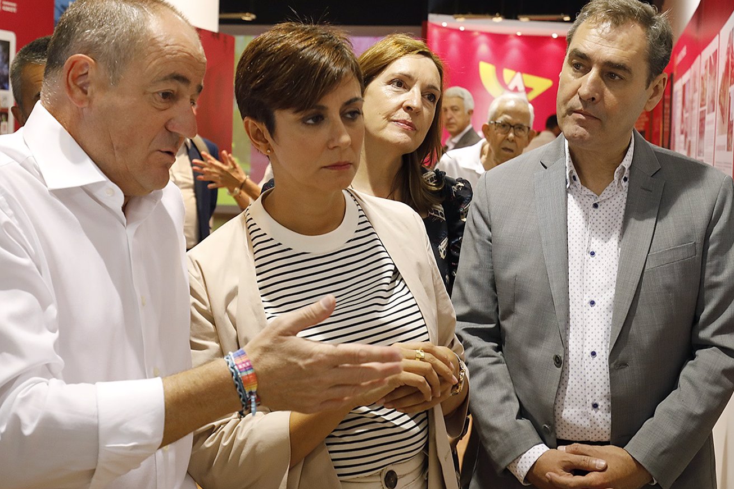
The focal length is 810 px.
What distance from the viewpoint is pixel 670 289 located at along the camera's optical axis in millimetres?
1835

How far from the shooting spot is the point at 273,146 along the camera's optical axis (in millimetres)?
1718

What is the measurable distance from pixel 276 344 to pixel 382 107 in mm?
1270

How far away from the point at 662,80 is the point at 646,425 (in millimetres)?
896

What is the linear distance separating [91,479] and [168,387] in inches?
6.4

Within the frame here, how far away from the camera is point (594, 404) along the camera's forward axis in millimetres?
1902

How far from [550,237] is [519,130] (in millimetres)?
2820

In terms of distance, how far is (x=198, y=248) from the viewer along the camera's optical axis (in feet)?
5.55

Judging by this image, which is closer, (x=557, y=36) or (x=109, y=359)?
(x=109, y=359)

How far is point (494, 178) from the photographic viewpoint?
2120 mm

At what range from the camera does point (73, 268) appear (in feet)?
4.33

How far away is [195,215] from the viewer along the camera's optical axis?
5.16 meters

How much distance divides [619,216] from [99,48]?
49.7 inches

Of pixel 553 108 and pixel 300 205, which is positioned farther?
pixel 553 108

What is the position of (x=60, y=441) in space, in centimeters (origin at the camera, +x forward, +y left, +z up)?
(113, 42, -27)

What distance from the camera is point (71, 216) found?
1.34 meters

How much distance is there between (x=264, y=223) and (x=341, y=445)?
48 centimetres

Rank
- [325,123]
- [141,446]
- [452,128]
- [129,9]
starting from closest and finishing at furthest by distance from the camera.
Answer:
[141,446], [129,9], [325,123], [452,128]

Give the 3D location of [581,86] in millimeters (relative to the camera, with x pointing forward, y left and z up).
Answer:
(1953, -528, 389)

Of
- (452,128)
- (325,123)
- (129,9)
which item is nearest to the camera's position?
(129,9)

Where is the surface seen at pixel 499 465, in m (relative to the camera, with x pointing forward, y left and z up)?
(1.91, -0.31, -0.52)

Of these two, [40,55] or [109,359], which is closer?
[109,359]

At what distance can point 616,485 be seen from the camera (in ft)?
5.90
